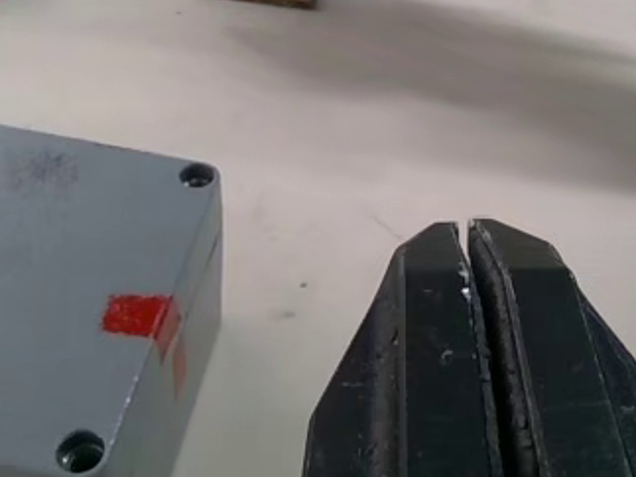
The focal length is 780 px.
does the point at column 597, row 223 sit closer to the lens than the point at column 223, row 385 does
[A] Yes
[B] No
[B]
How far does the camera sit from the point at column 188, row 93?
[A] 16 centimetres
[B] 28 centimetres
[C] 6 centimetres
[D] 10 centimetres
[B]
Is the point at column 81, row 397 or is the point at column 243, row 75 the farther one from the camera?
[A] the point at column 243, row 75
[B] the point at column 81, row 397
[A]
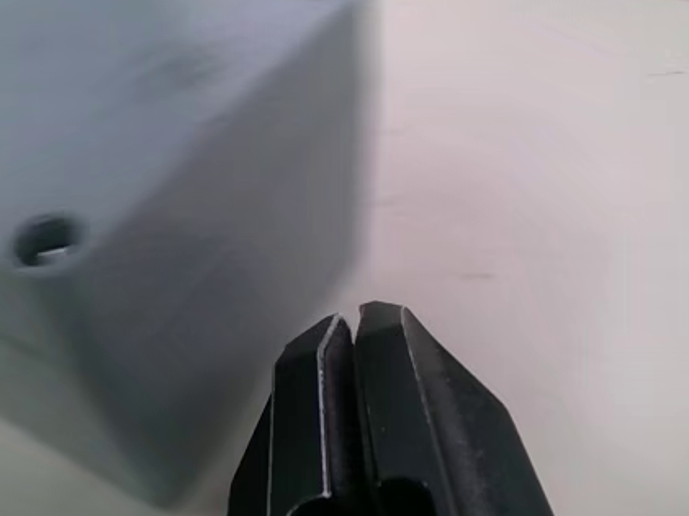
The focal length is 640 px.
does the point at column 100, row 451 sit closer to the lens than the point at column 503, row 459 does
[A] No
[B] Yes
[A]
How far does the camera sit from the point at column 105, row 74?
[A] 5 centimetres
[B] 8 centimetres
[B]
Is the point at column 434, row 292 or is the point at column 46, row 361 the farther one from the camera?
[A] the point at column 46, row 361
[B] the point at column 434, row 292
[B]
